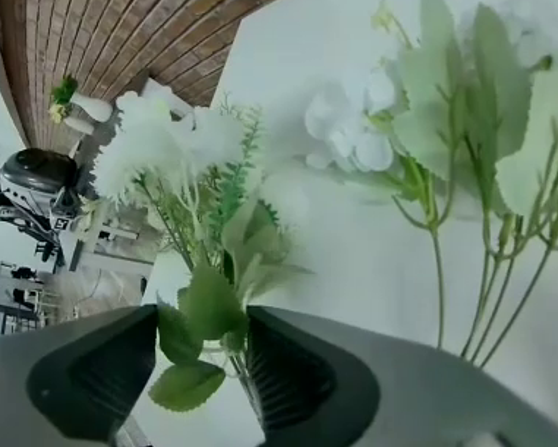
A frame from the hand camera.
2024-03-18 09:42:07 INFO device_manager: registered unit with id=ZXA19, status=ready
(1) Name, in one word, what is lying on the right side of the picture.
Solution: Flowers
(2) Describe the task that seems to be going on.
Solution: The gripper seems to be picking up a sprig of artificial flowers from the table.
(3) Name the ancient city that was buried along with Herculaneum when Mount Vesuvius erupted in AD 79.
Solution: The city was Pompeii.
(4) When you look at this photo, can you tell me which of the two, the point at (x=94, y=22) or the white table near (x=355, y=255), is positioned farther away from the camera that took it?
Solution: The point at (x=94, y=22).
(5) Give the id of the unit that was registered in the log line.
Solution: The registered unit's id is ZXA19.
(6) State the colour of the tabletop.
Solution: The tabletop is white.
(7) Let me know the depth of the point at (x=126, y=266). Measure in centimetres.
Solution: Around 70.3cm.
